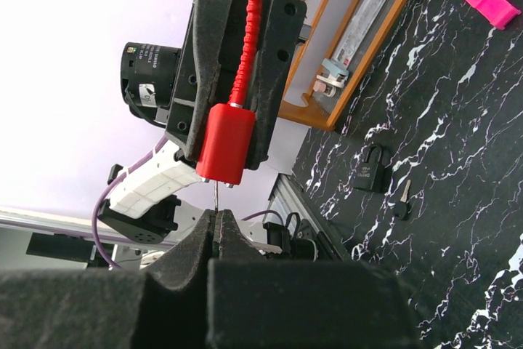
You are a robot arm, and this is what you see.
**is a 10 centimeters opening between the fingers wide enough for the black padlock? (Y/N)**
Y.

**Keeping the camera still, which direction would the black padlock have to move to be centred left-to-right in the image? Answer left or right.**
Left.

